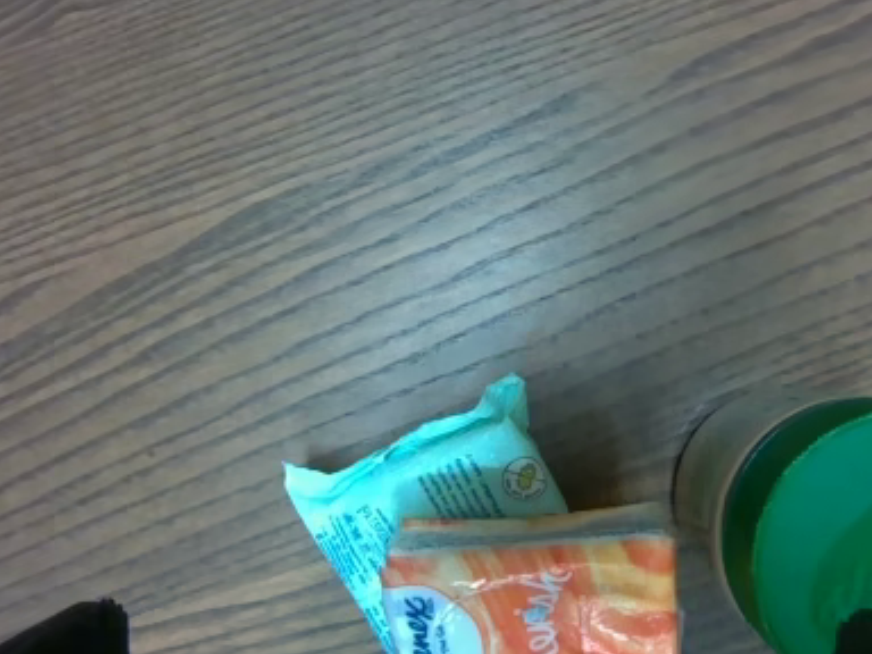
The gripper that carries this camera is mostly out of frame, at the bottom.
- Give the along-axis distance from the fingertip plane to the pale teal packet at (462, 471). Measure in cm.
- ~10.5 centimeters.
- If the gripper moves 10 centimeters in the direction it points, is it still short of the orange packet at (527, 600), or not? Reply YES or NO.
- NO.
- Would the tool's pointing direction hit within 2 centimeters of the orange packet at (527, 600)? Reply YES or NO.
- NO.
- distance left right from fingers to the pale teal packet at (462, 471) in cm?
- 0.7 centimeters left.
